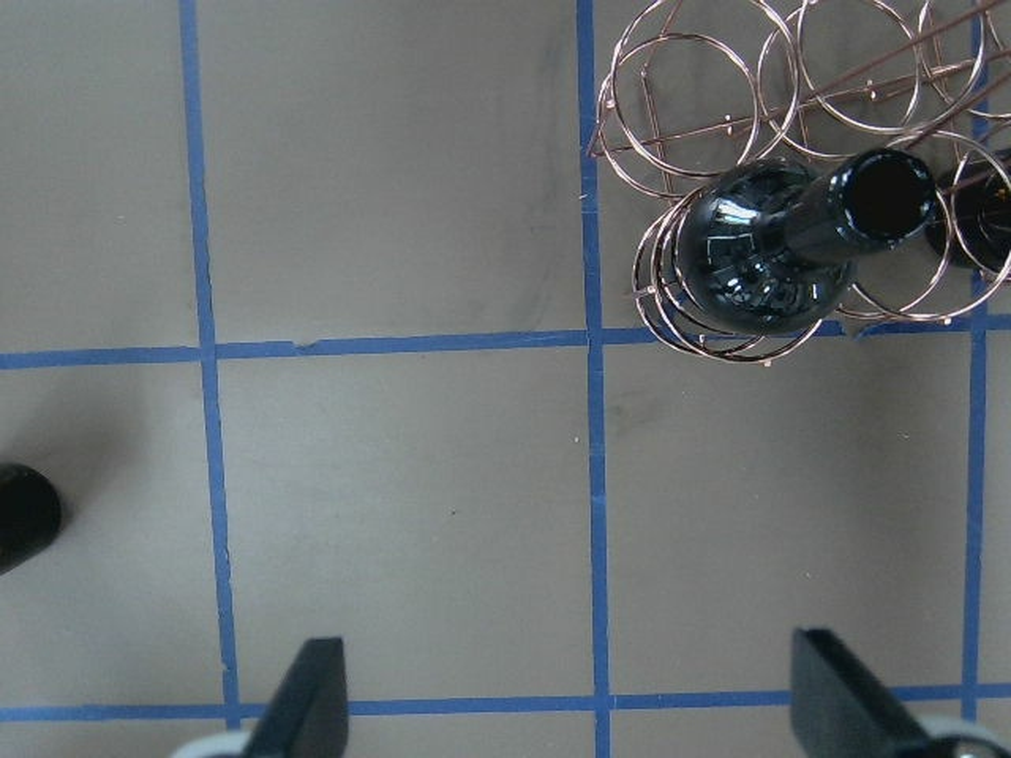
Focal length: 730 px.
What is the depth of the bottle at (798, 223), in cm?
28.5
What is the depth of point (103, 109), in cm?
44.8
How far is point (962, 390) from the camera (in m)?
0.453
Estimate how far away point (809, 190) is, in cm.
22.6
